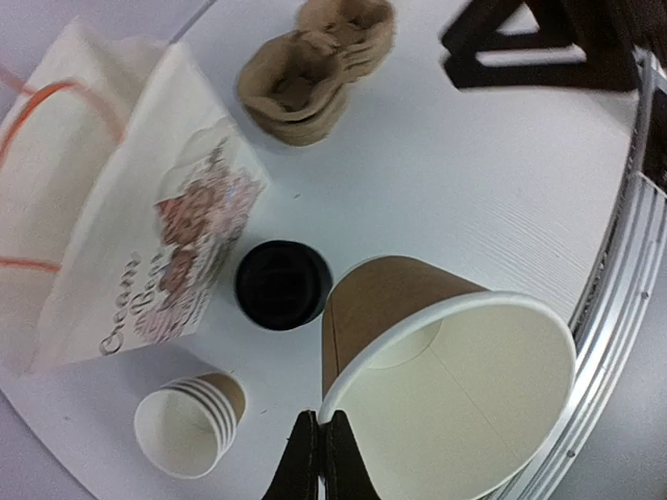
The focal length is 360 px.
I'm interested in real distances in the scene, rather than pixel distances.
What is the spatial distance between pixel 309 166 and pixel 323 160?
1.9 cm

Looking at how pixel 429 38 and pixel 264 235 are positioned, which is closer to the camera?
pixel 264 235

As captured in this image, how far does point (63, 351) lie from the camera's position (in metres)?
0.168

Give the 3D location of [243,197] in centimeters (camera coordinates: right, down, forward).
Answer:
(-8.2, -4.7, 35.4)

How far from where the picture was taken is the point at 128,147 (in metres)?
0.159

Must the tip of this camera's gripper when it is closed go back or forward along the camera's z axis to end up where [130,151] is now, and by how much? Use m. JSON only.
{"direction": "forward", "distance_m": 0.069}

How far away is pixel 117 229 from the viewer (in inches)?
7.14

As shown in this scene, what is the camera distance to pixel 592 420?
13.33 inches

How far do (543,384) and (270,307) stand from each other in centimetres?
27.0

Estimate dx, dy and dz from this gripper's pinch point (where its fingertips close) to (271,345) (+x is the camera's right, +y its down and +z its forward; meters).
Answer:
(-0.060, 0.065, 0.307)

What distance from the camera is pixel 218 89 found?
18.14 inches

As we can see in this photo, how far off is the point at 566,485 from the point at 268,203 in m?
0.560

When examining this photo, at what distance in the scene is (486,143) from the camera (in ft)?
1.385

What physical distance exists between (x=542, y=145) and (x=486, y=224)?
6.09 inches

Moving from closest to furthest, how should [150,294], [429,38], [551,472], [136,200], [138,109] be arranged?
[138,109] < [136,200] < [150,294] < [551,472] < [429,38]

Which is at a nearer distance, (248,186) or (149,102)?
(149,102)

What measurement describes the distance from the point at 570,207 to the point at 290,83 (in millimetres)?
399

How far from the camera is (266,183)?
1.309 feet

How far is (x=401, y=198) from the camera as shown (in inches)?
16.45

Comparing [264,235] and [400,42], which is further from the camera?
[400,42]

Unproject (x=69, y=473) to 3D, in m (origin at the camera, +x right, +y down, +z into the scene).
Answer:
(-0.405, 0.366, 0.381)

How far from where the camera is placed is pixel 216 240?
33.8 centimetres

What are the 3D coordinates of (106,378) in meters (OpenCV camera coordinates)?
(-0.300, 0.186, 0.404)

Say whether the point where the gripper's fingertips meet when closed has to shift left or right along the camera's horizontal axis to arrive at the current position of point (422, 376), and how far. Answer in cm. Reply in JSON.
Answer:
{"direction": "right", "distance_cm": 4.6}

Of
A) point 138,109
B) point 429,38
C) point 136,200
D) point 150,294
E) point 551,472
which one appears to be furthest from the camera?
point 429,38

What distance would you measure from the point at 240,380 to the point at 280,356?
0.195ft

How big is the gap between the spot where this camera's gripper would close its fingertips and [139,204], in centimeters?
17.0
